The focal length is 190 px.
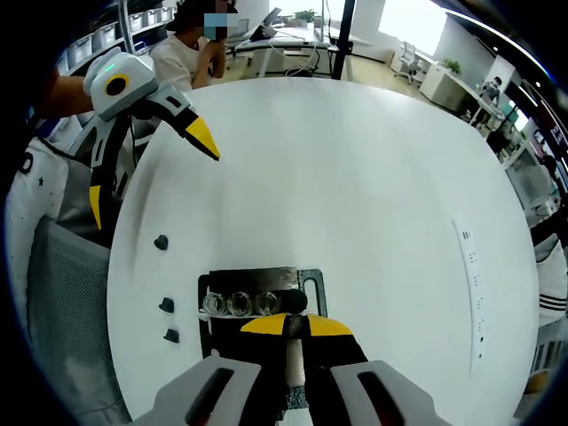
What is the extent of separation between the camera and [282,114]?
31.9cm

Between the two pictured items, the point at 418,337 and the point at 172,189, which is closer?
the point at 418,337

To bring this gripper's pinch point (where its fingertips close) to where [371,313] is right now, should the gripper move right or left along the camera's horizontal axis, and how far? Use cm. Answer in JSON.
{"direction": "right", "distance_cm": 8.5}

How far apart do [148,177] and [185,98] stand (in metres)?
0.18

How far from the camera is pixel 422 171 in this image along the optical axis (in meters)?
0.28

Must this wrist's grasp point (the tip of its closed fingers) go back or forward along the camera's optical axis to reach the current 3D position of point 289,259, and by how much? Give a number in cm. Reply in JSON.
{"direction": "forward", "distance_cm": 8.2}

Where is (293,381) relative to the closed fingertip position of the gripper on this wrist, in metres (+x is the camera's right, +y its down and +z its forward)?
(-0.004, 0.082, 0.005)

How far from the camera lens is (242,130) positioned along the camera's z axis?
0.962 feet

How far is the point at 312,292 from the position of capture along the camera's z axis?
0.19 meters

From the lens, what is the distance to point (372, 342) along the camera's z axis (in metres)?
0.17

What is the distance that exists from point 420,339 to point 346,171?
0.26 meters

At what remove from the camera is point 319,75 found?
178.2 cm

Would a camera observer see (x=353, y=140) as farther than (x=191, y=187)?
Yes

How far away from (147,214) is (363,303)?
0.32 metres

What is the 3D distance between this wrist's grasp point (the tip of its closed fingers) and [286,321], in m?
0.03

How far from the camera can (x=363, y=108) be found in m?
0.35

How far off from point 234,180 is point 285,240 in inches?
4.40

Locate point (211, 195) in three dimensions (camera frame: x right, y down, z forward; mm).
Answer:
(-110, -41, 236)

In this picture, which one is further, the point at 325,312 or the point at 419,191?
the point at 419,191

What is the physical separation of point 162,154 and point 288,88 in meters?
0.33

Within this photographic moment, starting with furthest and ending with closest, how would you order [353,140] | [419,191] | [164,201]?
[353,140] → [419,191] → [164,201]

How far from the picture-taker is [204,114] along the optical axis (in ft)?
1.05

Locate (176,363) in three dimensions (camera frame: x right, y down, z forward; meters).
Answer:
(-0.138, 0.163, 0.145)

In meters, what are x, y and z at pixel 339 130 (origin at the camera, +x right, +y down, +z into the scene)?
(0.085, -0.176, 0.306)

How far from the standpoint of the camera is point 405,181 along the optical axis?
0.27 meters

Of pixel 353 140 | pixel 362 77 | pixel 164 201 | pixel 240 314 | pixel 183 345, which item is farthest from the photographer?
pixel 362 77

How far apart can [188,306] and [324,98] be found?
1.543ft
